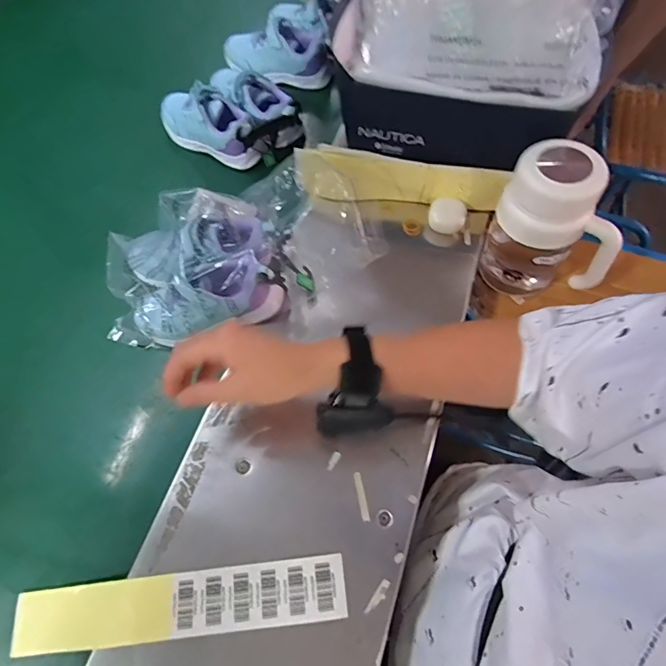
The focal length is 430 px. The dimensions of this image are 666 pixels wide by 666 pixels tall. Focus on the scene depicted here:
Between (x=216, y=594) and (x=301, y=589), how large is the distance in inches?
3.08

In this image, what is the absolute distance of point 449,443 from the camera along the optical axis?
2.398 ft

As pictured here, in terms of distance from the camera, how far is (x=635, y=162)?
835 mm

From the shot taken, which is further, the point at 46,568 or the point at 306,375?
the point at 46,568

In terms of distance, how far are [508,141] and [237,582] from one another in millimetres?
537

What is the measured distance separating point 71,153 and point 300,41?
0.414 metres

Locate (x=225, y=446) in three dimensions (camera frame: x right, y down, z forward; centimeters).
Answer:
(-11.3, 11.9, 44.7)

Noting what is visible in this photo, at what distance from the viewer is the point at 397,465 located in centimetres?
43.9

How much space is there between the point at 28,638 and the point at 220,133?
1.996 ft

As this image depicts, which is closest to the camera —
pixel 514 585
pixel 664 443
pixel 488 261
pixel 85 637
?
pixel 664 443

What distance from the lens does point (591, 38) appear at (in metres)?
0.545

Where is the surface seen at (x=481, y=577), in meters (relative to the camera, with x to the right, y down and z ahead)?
(0.136, 0.225, 0.392)

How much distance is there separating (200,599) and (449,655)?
227 mm

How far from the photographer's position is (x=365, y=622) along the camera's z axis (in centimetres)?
37.8

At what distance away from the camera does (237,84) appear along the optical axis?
611mm

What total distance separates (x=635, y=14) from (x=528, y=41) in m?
0.421

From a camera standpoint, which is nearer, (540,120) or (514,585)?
(514,585)

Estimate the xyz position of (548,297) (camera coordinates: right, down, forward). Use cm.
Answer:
(29.0, -4.8, 57.6)

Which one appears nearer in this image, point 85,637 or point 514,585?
point 514,585

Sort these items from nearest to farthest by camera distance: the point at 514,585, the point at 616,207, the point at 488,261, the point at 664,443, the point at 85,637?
the point at 664,443 → the point at 514,585 → the point at 85,637 → the point at 488,261 → the point at 616,207

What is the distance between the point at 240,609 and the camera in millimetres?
386

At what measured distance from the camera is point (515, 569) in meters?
0.342

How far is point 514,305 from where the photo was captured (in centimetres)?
57.7
